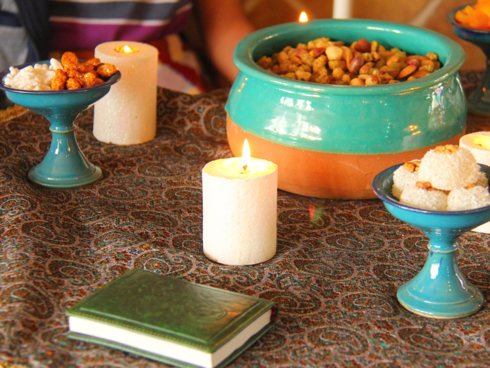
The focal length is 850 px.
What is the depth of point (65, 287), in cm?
70.3
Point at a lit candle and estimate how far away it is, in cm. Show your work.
Location: (239, 209)
Edge pixels: (239, 264), (245, 140)
Span in pixels = sqrt((245 - 239)^2 + (264 - 140)^2) = 124 px
Actual span ≈ 10.7 cm
Depth = focal length * actual span / span in pixels = 850 * 10.7 / 124 = 73.3 cm
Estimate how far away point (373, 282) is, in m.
0.721
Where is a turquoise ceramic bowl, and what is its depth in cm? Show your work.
Location: (343, 109)
Edge pixels: (229, 117), (464, 99)
Span in pixels = sqrt((464 - 229)^2 + (117 - 99)^2) = 236 px
Actual span ≈ 22.9 cm
Depth = focal length * actual span / span in pixels = 850 * 22.9 / 236 = 82.5 cm
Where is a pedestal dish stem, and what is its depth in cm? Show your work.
Location: (441, 281)
Edge pixels: (440, 317), (442, 229)
Span in pixels = sqrt((442 - 440)^2 + (317 - 229)^2) = 88 px
Actual span ≈ 7.0 cm
Depth = focal length * actual span / span in pixels = 850 * 7.0 / 88 = 67.6 cm
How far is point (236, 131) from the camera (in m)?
0.890
